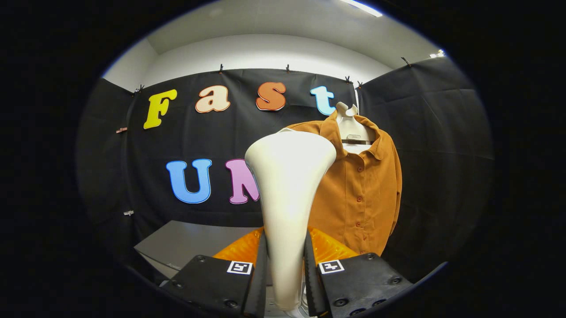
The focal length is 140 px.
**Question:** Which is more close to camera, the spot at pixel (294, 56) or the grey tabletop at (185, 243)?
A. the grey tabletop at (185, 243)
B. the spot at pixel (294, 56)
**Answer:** A. the grey tabletop at (185, 243)

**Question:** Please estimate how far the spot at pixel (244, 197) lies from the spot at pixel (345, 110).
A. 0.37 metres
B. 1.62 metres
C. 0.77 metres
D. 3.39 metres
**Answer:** C. 0.77 metres

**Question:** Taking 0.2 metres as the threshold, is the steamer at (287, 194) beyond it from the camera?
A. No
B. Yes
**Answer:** A. No

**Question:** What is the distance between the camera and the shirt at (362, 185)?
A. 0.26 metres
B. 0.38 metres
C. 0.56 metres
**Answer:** B. 0.38 metres

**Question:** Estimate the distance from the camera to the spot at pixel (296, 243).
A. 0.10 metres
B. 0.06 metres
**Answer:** A. 0.10 metres

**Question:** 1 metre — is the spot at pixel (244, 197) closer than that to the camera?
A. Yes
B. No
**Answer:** A. Yes

